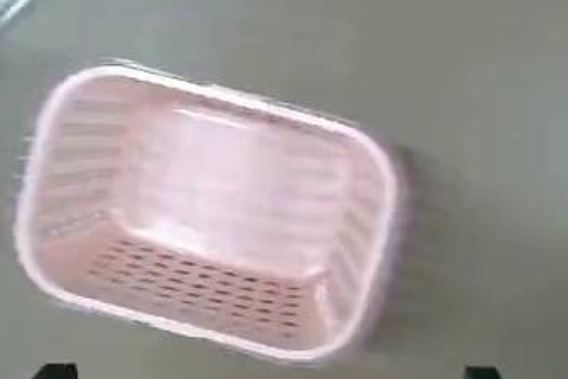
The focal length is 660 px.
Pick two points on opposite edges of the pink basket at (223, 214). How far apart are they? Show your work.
Actual size ≈ 28.9 cm
Edge pixels: (28, 165), (388, 261)
Size in pixels = √((388 - 28)² + (261 - 165)²) = 373 px
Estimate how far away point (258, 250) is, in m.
0.68
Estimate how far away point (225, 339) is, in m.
0.52
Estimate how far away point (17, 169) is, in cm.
68.5
